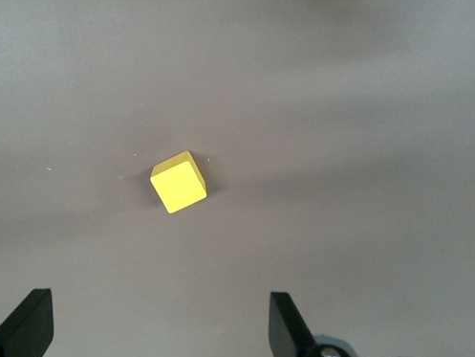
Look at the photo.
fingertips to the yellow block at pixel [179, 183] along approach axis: 26 centimetres.
